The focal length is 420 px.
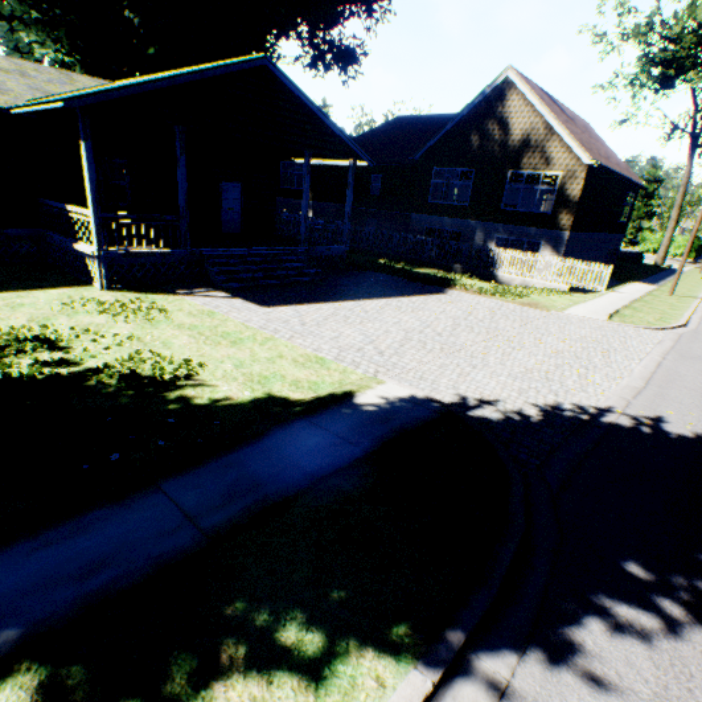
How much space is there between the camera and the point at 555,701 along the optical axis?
2.83 meters

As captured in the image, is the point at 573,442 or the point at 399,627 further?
the point at 573,442

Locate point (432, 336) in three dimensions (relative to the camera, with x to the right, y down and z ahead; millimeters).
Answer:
(2105, -346, 10912)

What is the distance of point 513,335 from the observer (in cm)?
1175

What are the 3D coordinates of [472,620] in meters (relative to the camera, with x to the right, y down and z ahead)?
(0.96, 2.13, 3.23)

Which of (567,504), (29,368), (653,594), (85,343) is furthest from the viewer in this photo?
(85,343)

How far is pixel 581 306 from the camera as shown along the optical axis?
1636 cm

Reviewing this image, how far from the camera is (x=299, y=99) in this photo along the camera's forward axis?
1485 cm

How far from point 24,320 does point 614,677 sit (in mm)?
11238

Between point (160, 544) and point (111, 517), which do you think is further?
point (111, 517)

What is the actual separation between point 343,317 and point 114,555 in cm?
885

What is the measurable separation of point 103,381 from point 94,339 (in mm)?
2096

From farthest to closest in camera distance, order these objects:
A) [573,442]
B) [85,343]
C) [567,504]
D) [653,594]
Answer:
[85,343] → [573,442] → [567,504] → [653,594]

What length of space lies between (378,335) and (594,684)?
8161 millimetres

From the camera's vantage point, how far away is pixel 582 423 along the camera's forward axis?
6916 mm

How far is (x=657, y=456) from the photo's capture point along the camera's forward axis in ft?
20.1

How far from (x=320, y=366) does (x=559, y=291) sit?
634 inches

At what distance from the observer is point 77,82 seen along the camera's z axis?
679 inches

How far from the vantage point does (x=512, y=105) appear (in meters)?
24.1

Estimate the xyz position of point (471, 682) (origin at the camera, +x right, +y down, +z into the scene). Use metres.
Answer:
(0.86, 2.37, 2.89)

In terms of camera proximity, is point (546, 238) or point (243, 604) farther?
point (546, 238)

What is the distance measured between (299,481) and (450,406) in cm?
315

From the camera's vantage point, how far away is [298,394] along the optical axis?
275 inches
